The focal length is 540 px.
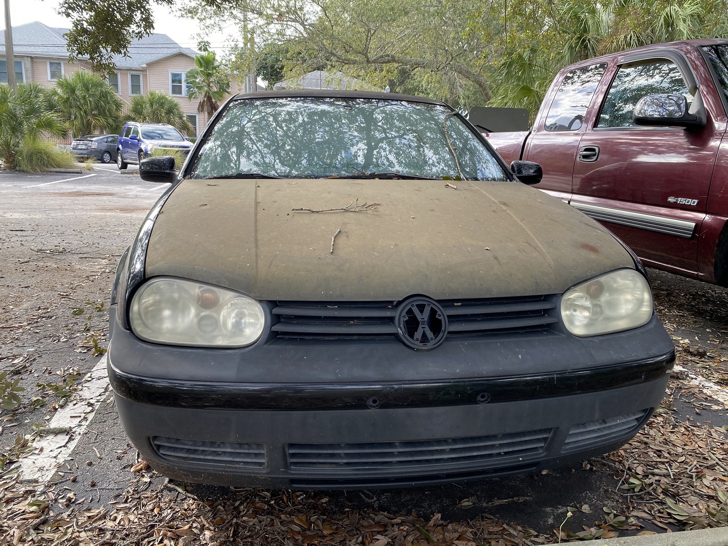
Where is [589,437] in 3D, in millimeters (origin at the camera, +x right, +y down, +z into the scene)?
(712, 519, 1708)

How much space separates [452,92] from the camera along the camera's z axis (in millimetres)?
22109

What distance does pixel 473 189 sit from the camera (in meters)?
2.51

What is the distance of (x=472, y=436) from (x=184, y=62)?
139ft

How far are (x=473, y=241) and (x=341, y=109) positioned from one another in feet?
4.75

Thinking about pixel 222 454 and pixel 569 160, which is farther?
pixel 569 160

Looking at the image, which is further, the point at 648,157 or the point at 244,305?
the point at 648,157

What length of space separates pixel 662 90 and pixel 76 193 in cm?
1195

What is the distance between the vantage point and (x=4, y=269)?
513cm

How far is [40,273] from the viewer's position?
5.03 metres

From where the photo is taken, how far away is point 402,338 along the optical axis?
5.15 feet

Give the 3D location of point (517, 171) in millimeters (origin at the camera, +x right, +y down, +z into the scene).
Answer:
(907, -602, 3197)

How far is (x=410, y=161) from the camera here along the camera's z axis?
274cm

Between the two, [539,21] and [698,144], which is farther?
[539,21]

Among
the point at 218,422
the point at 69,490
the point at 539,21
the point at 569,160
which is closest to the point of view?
the point at 218,422

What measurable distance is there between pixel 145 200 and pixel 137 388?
34.9ft

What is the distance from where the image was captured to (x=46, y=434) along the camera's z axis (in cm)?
235

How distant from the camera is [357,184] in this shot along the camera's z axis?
243cm

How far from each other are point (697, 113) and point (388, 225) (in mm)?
2562

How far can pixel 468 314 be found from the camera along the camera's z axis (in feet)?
5.41

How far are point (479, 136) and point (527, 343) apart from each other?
1806 mm

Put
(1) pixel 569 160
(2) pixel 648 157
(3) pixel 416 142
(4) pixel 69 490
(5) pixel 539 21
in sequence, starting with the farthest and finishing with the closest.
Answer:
(5) pixel 539 21, (1) pixel 569 160, (2) pixel 648 157, (3) pixel 416 142, (4) pixel 69 490

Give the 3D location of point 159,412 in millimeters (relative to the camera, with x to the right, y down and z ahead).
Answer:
(-565, 384, 1491)
